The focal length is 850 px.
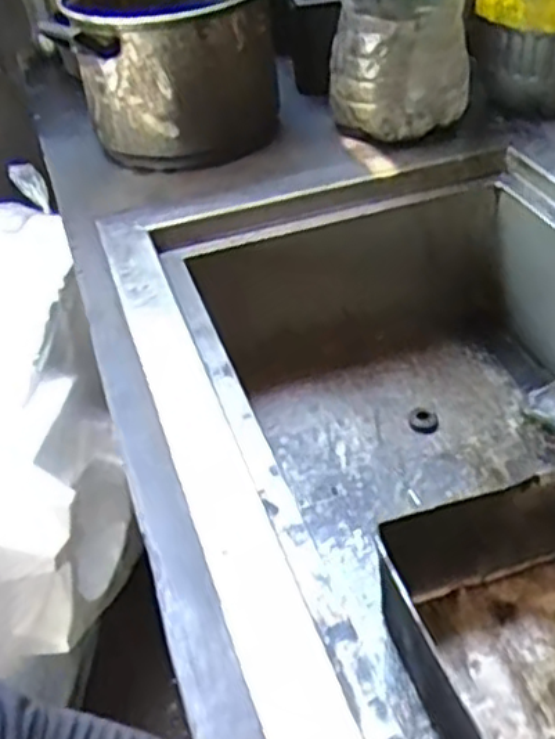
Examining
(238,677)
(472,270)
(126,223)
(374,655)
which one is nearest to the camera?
(238,677)

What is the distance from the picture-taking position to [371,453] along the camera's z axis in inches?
35.67

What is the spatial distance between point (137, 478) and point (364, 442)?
0.34 m

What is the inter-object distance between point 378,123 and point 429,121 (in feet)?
0.20

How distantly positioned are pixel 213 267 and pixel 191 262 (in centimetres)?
2.6

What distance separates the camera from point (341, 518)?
2.771ft

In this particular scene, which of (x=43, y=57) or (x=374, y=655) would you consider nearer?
(x=374, y=655)

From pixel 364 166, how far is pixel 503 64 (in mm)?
210

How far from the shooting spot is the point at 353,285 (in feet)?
3.30

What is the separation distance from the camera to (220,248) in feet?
3.07

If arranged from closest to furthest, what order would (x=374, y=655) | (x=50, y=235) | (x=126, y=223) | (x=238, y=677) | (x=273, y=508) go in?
(x=238, y=677), (x=273, y=508), (x=374, y=655), (x=126, y=223), (x=50, y=235)

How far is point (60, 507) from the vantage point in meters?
1.16

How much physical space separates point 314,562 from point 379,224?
48.4cm

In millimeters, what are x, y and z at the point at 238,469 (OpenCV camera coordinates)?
(-30, 76, 657)

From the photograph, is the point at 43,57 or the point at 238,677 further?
the point at 43,57

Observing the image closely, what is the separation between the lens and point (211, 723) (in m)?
0.48

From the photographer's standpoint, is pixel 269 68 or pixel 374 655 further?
pixel 269 68

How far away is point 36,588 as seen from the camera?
109.2cm

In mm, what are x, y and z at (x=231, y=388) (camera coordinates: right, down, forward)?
(-40, 16, 745)

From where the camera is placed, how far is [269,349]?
1.02 metres

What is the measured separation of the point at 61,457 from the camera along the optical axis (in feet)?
3.83

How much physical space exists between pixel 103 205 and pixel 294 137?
0.807ft

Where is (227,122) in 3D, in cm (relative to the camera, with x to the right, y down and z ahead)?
(-5.9, -29.3, 99.2)
